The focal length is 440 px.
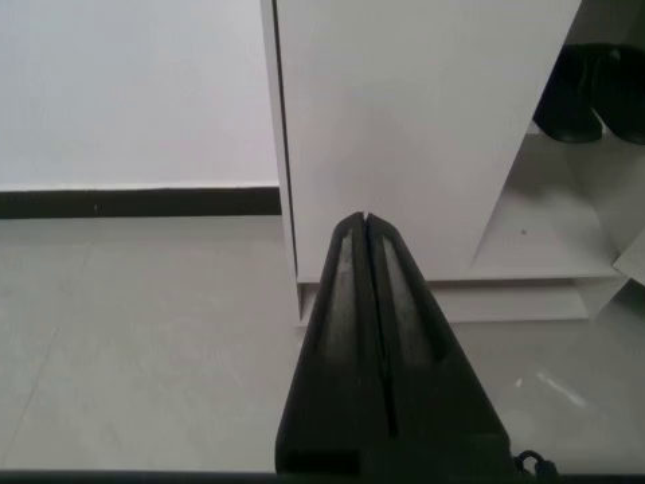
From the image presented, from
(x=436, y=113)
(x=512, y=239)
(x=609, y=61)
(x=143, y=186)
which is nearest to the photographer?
(x=436, y=113)

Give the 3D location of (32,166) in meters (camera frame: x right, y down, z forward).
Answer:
(-0.457, -0.120, 0.694)

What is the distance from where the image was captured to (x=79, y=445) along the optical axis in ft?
1.823

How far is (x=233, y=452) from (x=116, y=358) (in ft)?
0.726

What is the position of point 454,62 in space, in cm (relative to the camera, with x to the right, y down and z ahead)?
(10.2, -13.9, 33.8)

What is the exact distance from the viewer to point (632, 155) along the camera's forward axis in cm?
54.3

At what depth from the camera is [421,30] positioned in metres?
0.319

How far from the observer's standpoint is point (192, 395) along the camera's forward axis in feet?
1.957

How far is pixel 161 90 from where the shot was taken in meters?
0.609

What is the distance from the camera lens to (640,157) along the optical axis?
529 millimetres

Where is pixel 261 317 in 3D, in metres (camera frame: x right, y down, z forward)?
(-0.094, 0.116, 0.670)

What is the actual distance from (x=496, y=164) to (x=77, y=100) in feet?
1.834

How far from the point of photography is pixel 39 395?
1.959ft

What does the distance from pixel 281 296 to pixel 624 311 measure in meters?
0.550

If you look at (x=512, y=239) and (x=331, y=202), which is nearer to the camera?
(x=331, y=202)

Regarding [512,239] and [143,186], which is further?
[143,186]

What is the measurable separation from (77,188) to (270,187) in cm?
31.9

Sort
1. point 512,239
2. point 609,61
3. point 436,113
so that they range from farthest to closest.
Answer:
point 512,239
point 609,61
point 436,113

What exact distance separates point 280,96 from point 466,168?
0.627ft

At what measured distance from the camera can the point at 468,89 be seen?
1.171 feet

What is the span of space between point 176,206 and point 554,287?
0.629m

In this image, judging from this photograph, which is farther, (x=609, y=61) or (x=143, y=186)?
(x=143, y=186)

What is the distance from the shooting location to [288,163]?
41.2 centimetres
